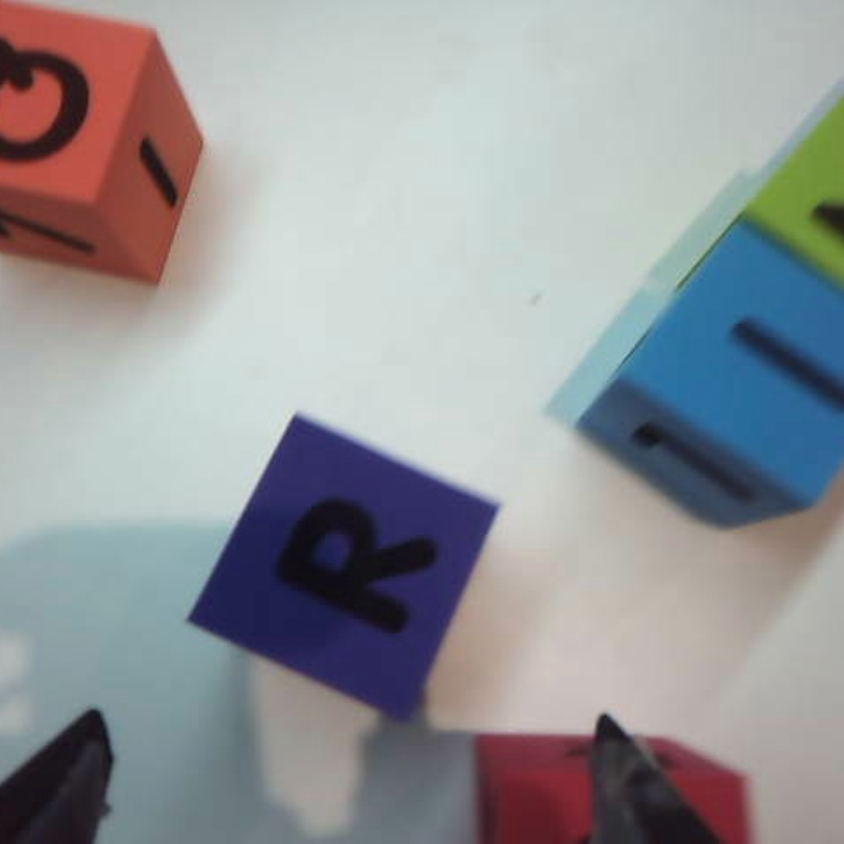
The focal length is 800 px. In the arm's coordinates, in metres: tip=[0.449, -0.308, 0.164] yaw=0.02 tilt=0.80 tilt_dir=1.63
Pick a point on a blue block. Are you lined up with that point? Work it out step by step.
Blue block: pixel (744, 403)
Spot straight below the gripper: (391, 710)
Gap right in the image ≈ 0.078 m
Gap up in the image ≈ 0.067 m
Image right, in the arm's axes = (cos(yaw), sin(yaw)) = (cos(0.02), sin(0.02)) = (1.000, 0.020)
Image up, in the arm's axes = (-sin(yaw), cos(yaw)) = (-0.020, 1.000)
Move = gap right × image right + gap up × image up = 0.078 × (1.000, 0.020) + 0.067 × (-0.020, 1.000) = (0.077, 0.069) m
New position = tip + move = (0.449, -0.308) + (0.077, 0.069) = (0.526, -0.239) m
Distance to move = √(0.077² + 0.069²) = 0.103 m
Lined up (within 0.02 m)? 0.103 ≥ 0.02, so no
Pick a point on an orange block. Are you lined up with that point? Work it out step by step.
Orange block: pixel (51, 132)
Spot straight below the gripper: (391, 710)
Gap right in the image ≈ -0.084 m
Gap up in the image ≈ 0.130 m
Image right, in the arm's axes = (cos(yaw), sin(yaw)) = (cos(0.02), sin(0.02)) = (1.000, 0.020)
Image up, in the arm's axes = (-sin(yaw), cos(yaw)) = (-0.020, 1.000)
Move = gap right × image right + gap up × image up = -0.084 × (1.000, 0.020) + 0.130 × (-0.020, 1.000) = (-0.087, 0.128) m
New position = tip + move = (0.449, -0.308) + (-0.087, 0.128) = (0.362, -0.180) m
Distance to move = √((-0.087)² + 0.128²) = 0.155 m
Lined up (within 0.02 m)? 0.155 ≥ 0.02, so no
